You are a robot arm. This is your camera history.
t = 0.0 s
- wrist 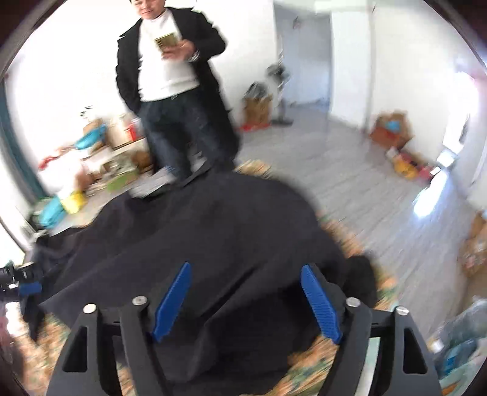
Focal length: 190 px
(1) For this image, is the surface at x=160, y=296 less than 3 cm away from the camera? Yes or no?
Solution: no
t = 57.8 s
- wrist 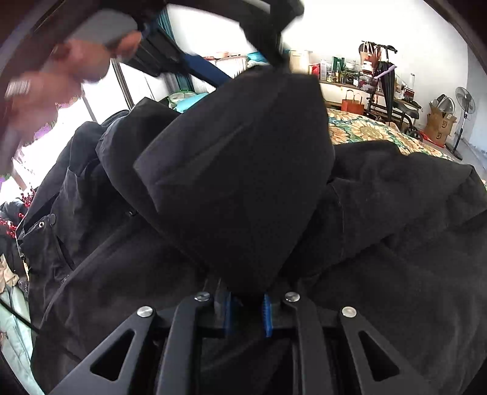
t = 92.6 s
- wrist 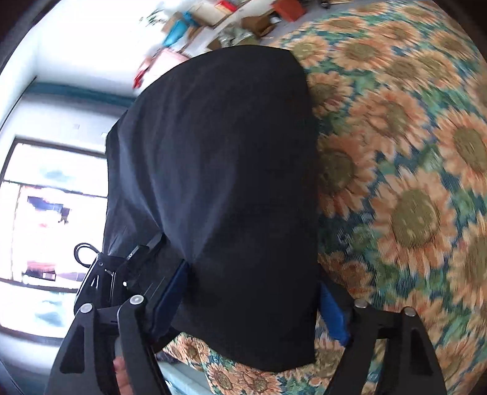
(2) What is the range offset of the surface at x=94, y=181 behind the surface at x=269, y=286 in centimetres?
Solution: about 187.0 cm
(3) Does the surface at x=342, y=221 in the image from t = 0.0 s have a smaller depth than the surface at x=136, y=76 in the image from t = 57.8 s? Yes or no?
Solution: yes
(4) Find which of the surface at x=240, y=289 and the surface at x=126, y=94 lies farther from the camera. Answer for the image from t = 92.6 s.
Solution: the surface at x=126, y=94
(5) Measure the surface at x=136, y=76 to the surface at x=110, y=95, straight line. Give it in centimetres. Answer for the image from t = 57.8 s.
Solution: about 43.9 cm
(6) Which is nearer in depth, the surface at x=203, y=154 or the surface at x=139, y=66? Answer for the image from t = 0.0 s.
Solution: the surface at x=139, y=66
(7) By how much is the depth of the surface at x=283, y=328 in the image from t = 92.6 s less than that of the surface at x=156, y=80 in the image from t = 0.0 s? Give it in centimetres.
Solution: 47.6 cm
